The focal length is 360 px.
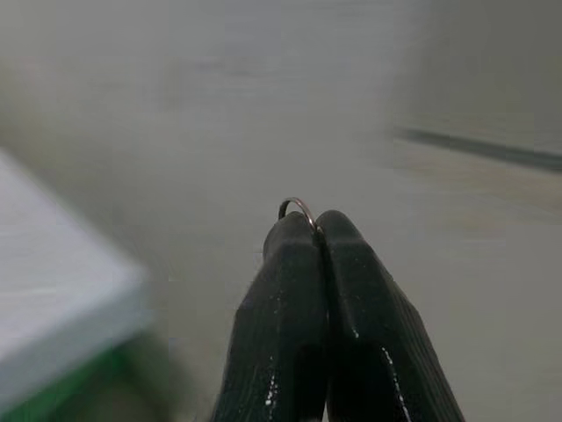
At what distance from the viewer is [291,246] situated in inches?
2.89

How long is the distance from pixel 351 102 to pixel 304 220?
14.8 cm

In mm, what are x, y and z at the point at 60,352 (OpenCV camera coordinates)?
(-155, 99, 250)

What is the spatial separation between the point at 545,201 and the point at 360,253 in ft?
0.47

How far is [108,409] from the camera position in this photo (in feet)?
2.54

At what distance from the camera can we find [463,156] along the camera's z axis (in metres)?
0.18

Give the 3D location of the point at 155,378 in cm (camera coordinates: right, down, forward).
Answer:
(-29.3, 39.2, 82.9)

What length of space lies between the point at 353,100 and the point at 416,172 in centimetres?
5.8

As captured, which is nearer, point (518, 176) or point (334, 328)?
point (334, 328)

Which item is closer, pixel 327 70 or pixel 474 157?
pixel 474 157

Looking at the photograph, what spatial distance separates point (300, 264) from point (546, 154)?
0.15 m

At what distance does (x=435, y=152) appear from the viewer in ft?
0.63

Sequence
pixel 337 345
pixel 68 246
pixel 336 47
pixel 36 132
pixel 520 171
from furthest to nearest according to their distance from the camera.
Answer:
1. pixel 36 132
2. pixel 68 246
3. pixel 336 47
4. pixel 520 171
5. pixel 337 345

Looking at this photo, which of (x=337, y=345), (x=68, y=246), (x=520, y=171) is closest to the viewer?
(x=337, y=345)

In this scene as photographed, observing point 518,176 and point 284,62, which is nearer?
point 518,176

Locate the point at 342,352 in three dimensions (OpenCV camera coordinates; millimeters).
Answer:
(10, 24, 61)

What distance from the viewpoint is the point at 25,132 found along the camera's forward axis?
93.1 centimetres

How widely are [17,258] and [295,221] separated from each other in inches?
12.37

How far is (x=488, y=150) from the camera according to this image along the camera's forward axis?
0.17 m

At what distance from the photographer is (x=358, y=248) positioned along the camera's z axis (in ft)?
0.24

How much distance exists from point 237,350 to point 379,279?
0.03 meters

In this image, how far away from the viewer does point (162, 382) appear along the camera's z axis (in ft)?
2.69

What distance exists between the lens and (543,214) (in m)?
0.17
